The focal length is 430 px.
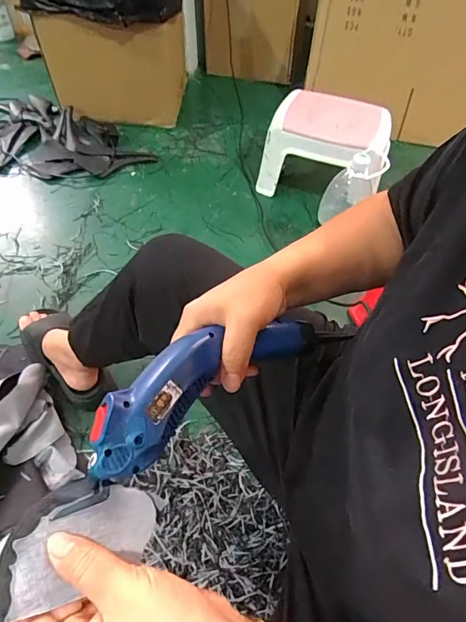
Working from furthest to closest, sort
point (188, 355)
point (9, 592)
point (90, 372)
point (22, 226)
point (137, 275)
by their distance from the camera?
point (22, 226) > point (90, 372) > point (137, 275) > point (188, 355) > point (9, 592)

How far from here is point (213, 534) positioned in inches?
27.48

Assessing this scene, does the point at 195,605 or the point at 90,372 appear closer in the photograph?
the point at 195,605

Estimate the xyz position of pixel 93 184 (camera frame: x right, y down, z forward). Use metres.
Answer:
(-0.388, -0.352, 1.191)

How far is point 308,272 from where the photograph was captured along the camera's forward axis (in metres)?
0.381

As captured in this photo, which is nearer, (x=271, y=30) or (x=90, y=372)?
(x=90, y=372)

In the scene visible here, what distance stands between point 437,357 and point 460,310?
31 mm

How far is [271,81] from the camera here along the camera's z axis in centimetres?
153.9

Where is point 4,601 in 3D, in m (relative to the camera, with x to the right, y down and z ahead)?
(-0.118, 0.150, 0.221)

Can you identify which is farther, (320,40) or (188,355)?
(320,40)

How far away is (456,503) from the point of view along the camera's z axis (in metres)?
0.219

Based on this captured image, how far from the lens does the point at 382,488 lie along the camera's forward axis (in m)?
0.254

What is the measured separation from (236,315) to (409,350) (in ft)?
0.417

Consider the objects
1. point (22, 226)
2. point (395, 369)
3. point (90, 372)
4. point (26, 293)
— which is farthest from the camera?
point (22, 226)

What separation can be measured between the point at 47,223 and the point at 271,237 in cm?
58.5

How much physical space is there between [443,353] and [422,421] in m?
0.044

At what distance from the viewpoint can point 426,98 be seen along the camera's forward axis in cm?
125.5

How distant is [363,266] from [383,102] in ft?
3.596

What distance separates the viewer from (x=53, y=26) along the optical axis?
1066mm

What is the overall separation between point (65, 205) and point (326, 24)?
0.897m

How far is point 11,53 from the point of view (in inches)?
62.51

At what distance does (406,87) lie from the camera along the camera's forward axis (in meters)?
1.246

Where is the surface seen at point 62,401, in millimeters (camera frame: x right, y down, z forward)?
(-331, 175, 830)
